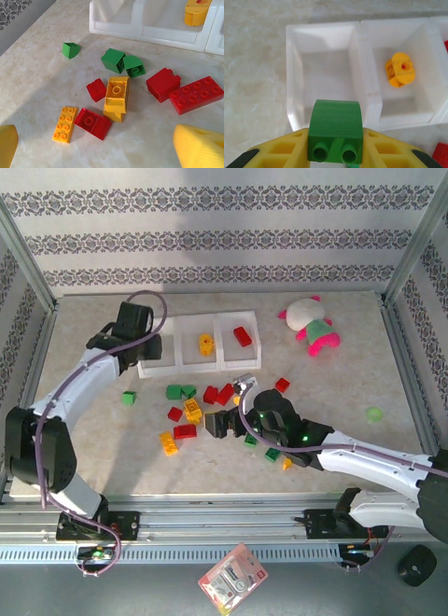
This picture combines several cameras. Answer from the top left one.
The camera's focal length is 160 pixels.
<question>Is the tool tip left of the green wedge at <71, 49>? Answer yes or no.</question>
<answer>no</answer>
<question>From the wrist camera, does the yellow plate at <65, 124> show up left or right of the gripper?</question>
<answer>left</answer>
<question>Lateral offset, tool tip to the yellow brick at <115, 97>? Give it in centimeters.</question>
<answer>right by 3.3 centimeters</answer>
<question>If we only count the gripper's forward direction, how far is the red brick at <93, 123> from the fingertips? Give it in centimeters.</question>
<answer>12.8 centimeters</answer>
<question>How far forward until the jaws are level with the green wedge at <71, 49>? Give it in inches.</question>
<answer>11.8 inches</answer>
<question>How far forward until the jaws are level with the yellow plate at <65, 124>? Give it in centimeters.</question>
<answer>15.2 centimeters</answer>
